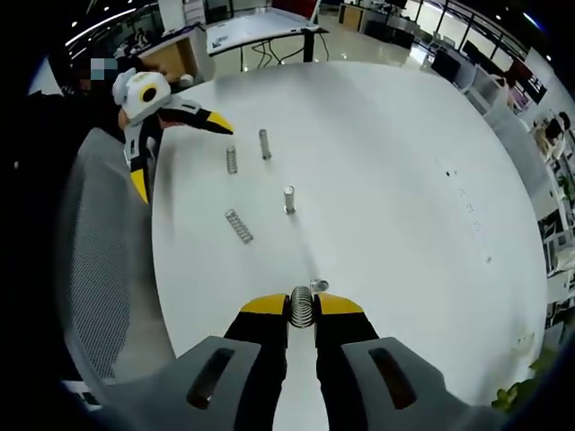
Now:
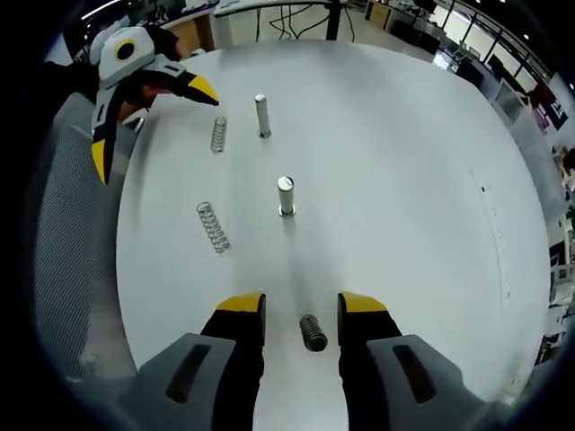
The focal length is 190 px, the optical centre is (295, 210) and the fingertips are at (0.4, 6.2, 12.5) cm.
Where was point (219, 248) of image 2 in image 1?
[245, 240]
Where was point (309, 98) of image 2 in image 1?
[297, 122]
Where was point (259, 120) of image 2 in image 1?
[261, 146]
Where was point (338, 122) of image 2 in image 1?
[321, 140]
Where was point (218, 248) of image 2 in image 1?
[245, 240]
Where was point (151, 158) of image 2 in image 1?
[176, 182]
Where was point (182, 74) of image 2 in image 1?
[199, 111]
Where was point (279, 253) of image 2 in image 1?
[290, 242]
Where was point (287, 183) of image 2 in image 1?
[289, 190]
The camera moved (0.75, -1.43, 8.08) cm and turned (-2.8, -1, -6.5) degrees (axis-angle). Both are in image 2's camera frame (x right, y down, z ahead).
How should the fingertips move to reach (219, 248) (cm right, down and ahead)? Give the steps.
Same point in image 1: (245, 240)
Lens distortion: too large to triangulate
Estimated depth ≈ 17.4 cm
Right of the camera ≈ -7.4 cm
Down from the camera ≈ 3.7 cm
From the fingertips = (right, down, depth) − fingertips = (-7.4, 3.7, 17.4) − (0.4, 6.2, 12.5) = (-7.8, -2.5, 4.9) cm
Between the fingers? no
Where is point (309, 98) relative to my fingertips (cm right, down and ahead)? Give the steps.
Same point in image 1: (297, 122)
Lens distortion: too large to triangulate
Estimated depth ≈ 25.4 cm
Right of the camera ≈ 2.2 cm
Down from the camera ≈ -17.2 cm
From the fingertips = (right, down, depth) − fingertips = (2.2, -17.2, 25.4) − (0.4, 6.2, 12.5) = (1.8, -23.4, 12.9) cm
Between the fingers? no
